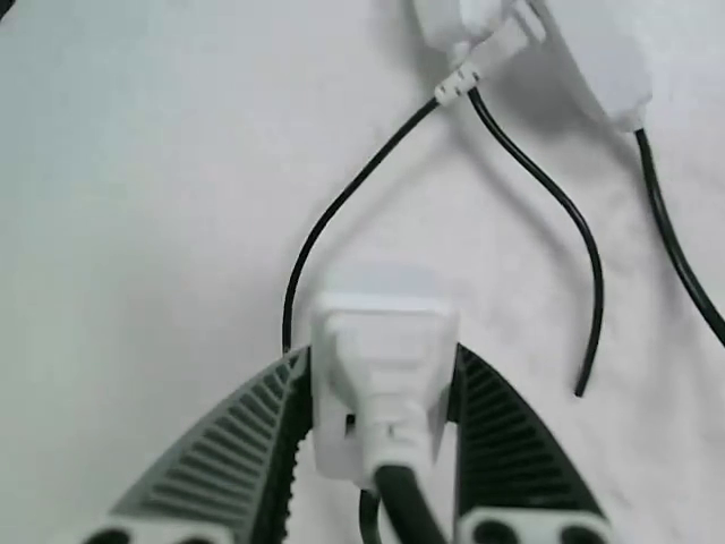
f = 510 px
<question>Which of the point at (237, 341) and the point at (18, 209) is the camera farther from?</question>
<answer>point at (18, 209)</answer>
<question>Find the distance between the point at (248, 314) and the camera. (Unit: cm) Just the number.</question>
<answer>23.9</answer>
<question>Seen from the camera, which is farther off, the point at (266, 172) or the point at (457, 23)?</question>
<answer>point at (266, 172)</answer>
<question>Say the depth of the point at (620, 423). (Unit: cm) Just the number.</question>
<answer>19.2</answer>
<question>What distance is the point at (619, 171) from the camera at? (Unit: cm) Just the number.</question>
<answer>19.1</answer>
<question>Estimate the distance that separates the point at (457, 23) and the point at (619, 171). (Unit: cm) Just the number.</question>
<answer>8.1</answer>
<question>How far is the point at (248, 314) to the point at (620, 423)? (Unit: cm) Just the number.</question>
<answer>16.1</answer>
